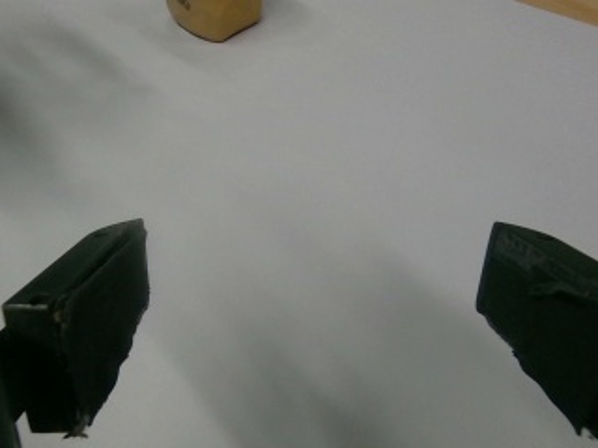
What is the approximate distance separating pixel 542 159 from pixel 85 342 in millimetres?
261

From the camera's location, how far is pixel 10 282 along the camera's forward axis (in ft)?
0.67

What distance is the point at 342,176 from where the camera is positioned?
0.797ft

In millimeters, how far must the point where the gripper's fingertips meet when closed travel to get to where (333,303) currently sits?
91

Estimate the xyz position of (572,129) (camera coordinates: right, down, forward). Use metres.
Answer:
(0.169, -0.058, 0.261)

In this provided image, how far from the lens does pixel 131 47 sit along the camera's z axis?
327 mm

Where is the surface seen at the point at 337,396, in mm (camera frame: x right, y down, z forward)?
(16, 73, 173)

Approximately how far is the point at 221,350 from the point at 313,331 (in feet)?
0.14

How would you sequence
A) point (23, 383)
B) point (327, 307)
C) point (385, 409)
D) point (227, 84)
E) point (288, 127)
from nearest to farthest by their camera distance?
1. point (23, 383)
2. point (385, 409)
3. point (327, 307)
4. point (288, 127)
5. point (227, 84)

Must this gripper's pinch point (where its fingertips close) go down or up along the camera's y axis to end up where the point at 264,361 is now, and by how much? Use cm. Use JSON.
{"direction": "down", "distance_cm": 5.5}

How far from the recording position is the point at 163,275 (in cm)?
20.7

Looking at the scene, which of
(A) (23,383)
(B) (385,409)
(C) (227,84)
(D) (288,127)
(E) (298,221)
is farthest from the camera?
(C) (227,84)

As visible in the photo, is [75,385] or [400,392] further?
[400,392]

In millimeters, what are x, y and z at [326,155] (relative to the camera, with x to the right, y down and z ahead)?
(16, -42, 252)

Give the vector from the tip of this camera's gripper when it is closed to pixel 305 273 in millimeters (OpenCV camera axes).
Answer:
(2, 19, 94)

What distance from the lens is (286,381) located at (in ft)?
0.58

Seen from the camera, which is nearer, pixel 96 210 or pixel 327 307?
pixel 327 307

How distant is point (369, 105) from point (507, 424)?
0.20 meters

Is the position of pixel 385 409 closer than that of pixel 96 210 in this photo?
Yes

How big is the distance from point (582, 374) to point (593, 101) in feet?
0.90

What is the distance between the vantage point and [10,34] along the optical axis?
34.5cm

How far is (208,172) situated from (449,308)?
0.504 ft

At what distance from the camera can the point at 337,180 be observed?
241mm

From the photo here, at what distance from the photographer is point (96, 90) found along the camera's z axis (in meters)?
0.30

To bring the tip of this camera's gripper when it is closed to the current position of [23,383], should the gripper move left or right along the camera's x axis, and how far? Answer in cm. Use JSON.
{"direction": "left", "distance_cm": 4.6}

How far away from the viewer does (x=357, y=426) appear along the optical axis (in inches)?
6.56

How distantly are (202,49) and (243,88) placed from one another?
0.06m
